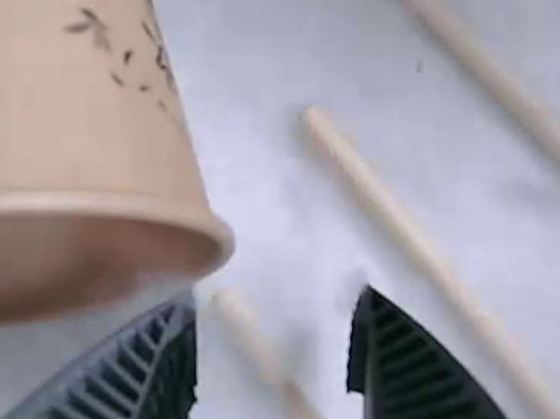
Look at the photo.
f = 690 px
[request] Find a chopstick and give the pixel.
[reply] column 286, row 398
